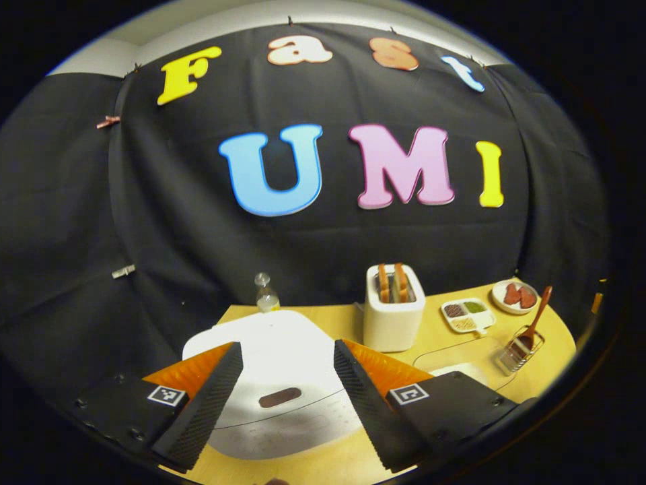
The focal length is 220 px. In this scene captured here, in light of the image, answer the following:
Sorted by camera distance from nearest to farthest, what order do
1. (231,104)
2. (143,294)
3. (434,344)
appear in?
(434,344) < (231,104) < (143,294)

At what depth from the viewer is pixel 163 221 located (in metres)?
0.595

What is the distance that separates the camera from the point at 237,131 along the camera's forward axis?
1.782 feet

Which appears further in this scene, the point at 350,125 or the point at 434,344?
the point at 350,125

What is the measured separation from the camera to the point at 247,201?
0.603 meters

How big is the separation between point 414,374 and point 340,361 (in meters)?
0.055

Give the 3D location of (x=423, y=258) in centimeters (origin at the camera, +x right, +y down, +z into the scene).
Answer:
(31.8, 5.3, 62.2)

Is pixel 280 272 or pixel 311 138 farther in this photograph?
pixel 280 272

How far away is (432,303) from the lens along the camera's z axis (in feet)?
2.014

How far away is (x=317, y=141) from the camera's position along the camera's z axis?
22.19 inches

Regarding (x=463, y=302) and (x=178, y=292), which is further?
(x=178, y=292)

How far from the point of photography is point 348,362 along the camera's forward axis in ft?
0.367

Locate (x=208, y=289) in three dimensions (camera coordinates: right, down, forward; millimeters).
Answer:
(-406, 196, 678)

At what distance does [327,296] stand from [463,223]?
1.703ft

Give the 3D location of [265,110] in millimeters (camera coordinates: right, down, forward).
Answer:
(-153, -462, 528)

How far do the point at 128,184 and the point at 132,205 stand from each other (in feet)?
0.327

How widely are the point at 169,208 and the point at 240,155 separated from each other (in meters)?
0.316

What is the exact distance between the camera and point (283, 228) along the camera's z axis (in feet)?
2.055

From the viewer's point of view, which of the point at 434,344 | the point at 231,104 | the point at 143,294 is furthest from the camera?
the point at 143,294

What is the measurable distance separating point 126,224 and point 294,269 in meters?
0.670

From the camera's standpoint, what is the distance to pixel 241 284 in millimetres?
658

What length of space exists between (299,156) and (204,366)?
0.604 meters

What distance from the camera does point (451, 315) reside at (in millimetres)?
512
